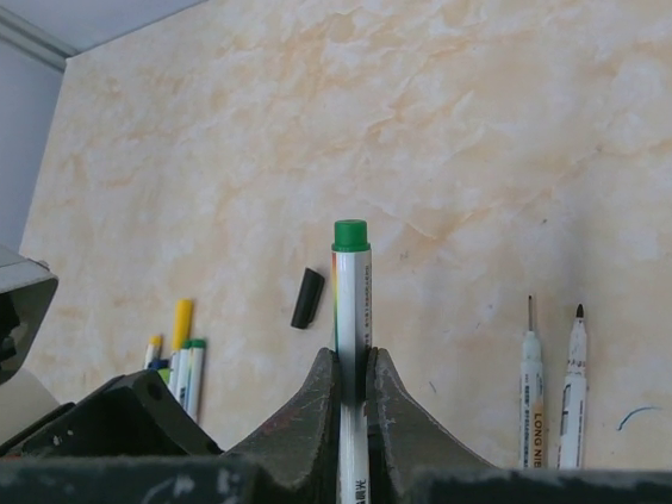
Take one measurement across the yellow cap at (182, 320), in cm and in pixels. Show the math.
Actual span ≈ 4.0 cm
Edges: (178, 349), (185, 299)
Span in the image = √((185 − 178)² + (349 − 299)²) = 50 px
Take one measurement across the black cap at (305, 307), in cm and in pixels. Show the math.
Actual span ≈ 3.8 cm
Edges: (300, 327), (315, 272)
Span in the image = √((315 − 300)² + (327 − 272)²) = 57 px
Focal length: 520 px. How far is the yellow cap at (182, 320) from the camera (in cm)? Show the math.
Distance from the camera = focal length × actual span / span in the image = 520 × 4.0 / 50 = 41.6 cm
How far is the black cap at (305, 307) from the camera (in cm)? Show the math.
Distance from the camera = focal length × actual span / span in the image = 520 × 3.8 / 57 = 34.7 cm
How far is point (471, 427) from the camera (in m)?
0.28
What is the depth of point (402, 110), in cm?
34.9
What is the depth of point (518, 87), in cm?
30.4
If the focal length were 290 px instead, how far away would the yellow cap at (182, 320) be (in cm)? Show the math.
Distance from the camera = focal length × actual span / span in the image = 290 × 4.0 / 50 = 23.2 cm
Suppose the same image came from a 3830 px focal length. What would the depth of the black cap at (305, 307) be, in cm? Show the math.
Distance from the camera = focal length × actual span / span in the image = 3830 × 3.8 / 57 = 255.3 cm
